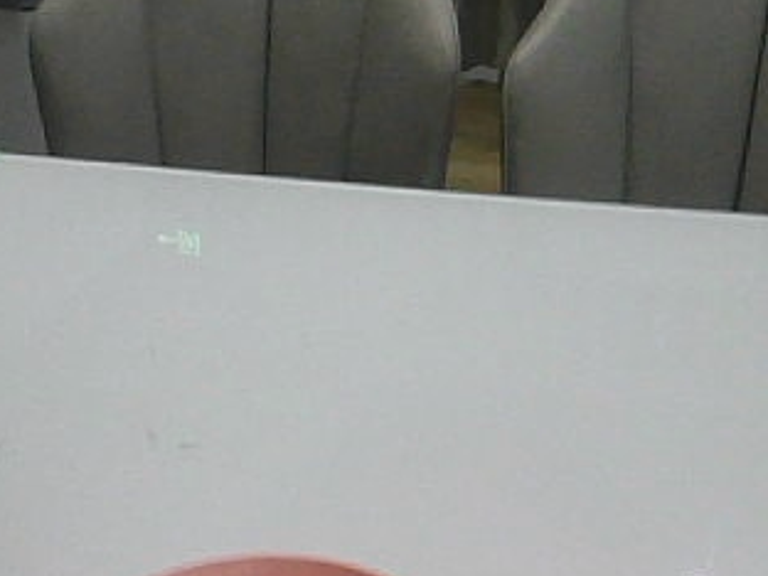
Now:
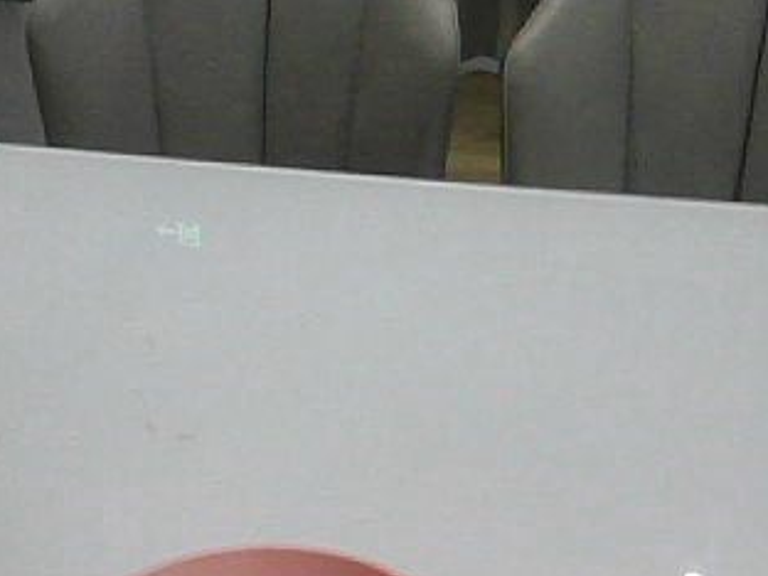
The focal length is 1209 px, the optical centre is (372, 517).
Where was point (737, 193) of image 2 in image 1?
[736, 203]
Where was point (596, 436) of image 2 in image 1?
[596, 445]
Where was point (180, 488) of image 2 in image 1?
[182, 497]
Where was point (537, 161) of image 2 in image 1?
[537, 171]
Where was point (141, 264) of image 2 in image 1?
[142, 274]
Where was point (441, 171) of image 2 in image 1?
[441, 180]
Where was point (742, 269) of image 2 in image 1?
[741, 279]
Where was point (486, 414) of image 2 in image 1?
[486, 423]
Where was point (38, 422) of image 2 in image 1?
[39, 431]
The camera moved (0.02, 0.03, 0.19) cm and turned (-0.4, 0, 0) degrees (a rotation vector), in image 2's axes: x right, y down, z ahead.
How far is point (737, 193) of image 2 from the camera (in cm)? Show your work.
Match in image 1: (736, 203)
Lens distortion: small
With the camera's turn undone = (736, 203) rotated by (0.4, 0, 0) degrees = (737, 194)
Disparity in y = 194 − 193 = 1 px, too small to triangulate
Depth ≈ 123.5 cm
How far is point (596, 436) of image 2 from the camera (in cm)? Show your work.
Match in image 1: (596, 445)
Lens distortion: small
With the camera's turn undone = (596, 445) rotated by (0.4, 0, 0) degrees = (596, 437)
Disparity in y = 437 − 436 = 1 px, too small to triangulate
Depth ≈ 58.6 cm
